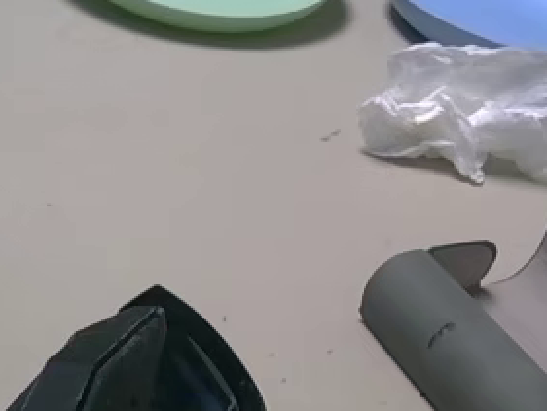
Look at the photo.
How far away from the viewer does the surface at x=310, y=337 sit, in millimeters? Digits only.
249
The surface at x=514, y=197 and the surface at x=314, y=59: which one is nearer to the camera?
surface at x=514, y=197
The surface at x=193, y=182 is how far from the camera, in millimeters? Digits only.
312
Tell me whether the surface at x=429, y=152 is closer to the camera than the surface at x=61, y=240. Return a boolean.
false
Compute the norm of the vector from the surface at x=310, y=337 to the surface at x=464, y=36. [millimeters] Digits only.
271
